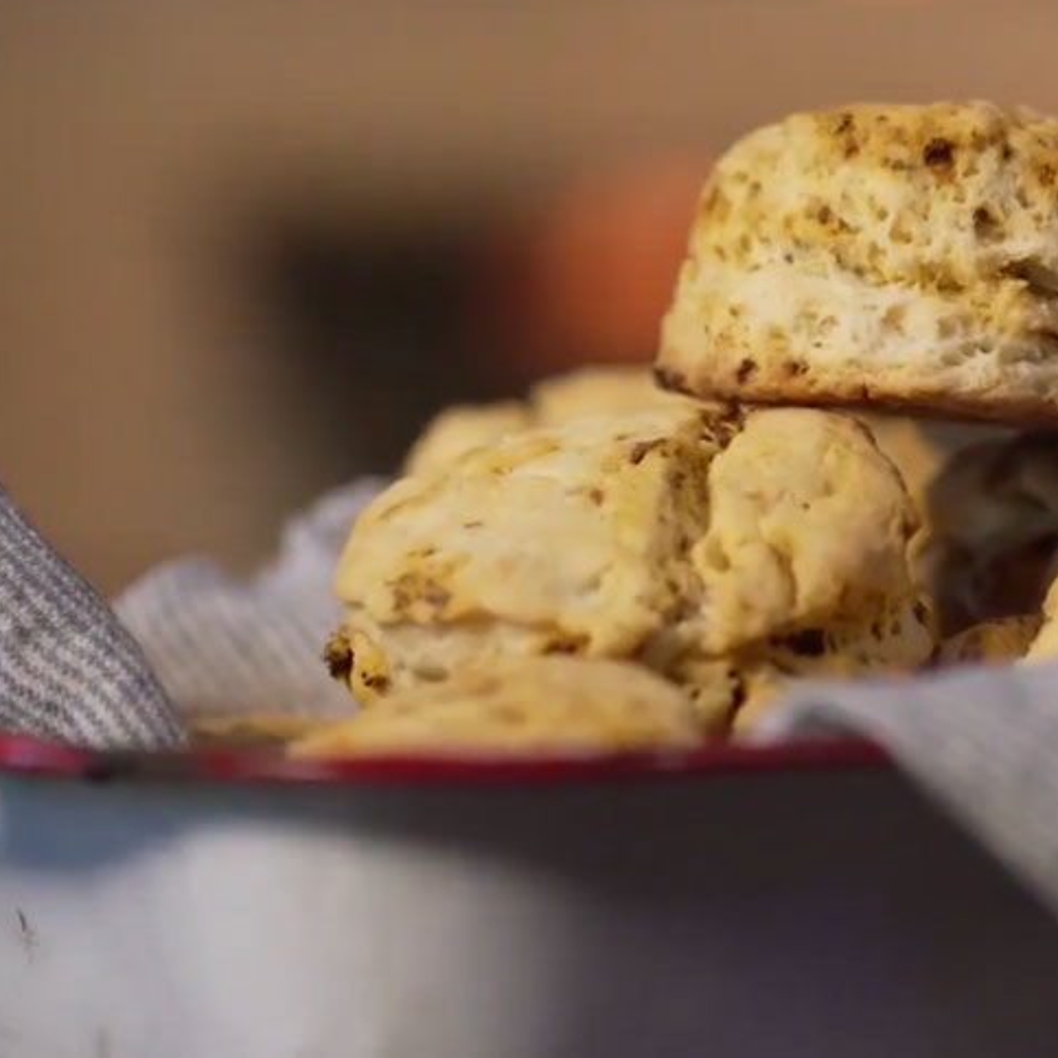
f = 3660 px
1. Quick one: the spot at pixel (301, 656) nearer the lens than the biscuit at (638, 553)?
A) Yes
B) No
B) No
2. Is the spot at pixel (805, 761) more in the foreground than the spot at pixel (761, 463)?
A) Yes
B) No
A) Yes
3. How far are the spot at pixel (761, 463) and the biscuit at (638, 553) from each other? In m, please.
0.025 m.
